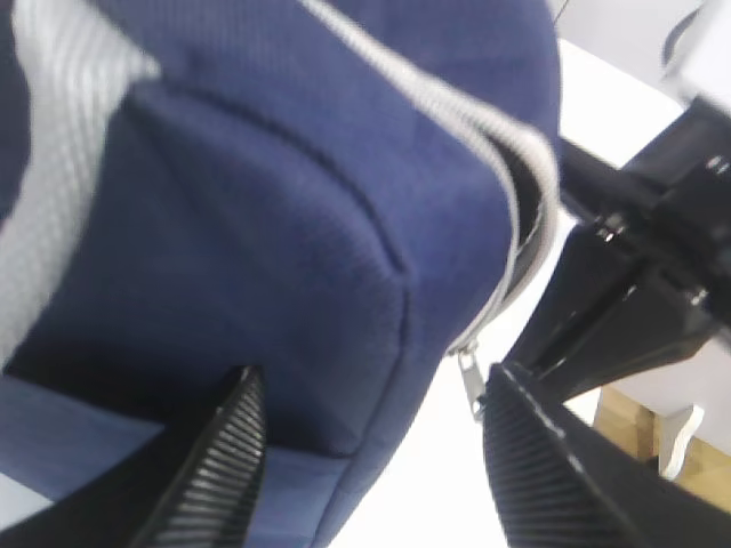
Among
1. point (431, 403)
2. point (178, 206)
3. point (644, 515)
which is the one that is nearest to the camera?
point (644, 515)

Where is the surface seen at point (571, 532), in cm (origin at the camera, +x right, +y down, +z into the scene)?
(2.6, 3.6, 7.3)

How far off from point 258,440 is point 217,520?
22 mm

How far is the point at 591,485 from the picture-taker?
0.239ft

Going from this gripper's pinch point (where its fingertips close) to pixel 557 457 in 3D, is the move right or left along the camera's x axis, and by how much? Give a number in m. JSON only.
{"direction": "right", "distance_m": 0.026}

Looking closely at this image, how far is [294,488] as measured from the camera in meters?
0.129

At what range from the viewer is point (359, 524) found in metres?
0.223

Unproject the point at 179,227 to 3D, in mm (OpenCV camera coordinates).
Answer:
(-33, -5, 99)

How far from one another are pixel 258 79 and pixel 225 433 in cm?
5.9

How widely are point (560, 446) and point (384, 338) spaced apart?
3.6cm

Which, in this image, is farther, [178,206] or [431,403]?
[431,403]

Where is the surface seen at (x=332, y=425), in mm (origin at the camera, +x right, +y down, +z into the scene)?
(-7, 37, 121)

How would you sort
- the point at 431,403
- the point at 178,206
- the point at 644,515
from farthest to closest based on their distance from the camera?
the point at 431,403
the point at 178,206
the point at 644,515

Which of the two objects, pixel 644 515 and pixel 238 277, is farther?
pixel 238 277

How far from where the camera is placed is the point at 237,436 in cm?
9.5

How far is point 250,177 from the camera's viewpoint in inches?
3.73

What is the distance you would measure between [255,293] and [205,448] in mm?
29

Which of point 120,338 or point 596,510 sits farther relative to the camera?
point 120,338

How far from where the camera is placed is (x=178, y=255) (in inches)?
3.98

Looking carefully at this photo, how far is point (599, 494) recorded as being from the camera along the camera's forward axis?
7.1 centimetres

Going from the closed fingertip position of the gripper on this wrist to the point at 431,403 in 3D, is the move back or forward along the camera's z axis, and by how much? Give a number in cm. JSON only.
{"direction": "forward", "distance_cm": 14.8}

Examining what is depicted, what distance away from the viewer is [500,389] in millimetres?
109

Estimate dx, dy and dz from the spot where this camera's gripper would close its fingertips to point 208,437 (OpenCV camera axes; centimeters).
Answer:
(-2.7, -0.4, -3.3)

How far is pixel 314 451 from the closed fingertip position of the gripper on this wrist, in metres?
0.019

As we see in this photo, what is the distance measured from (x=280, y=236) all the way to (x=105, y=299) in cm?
3.7

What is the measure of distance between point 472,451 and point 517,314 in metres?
0.092

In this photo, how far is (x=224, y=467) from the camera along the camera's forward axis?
0.089m
